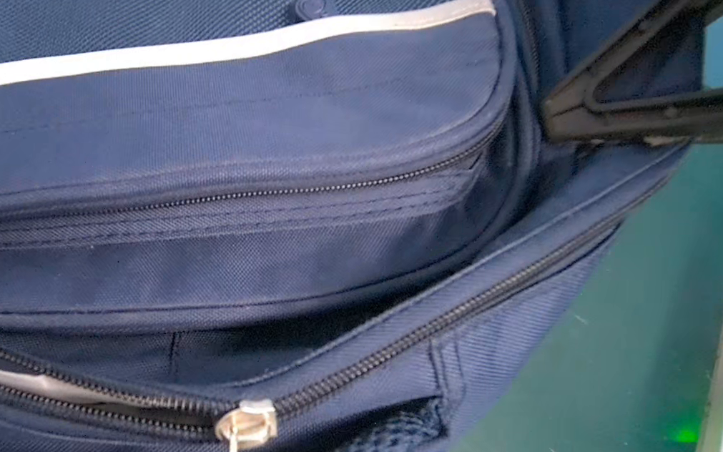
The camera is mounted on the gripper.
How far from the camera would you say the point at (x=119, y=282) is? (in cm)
About 13.5 centimeters
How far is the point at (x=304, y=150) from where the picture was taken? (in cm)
About 15.2 centimeters
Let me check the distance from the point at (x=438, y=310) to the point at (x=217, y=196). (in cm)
About 7.0 centimeters
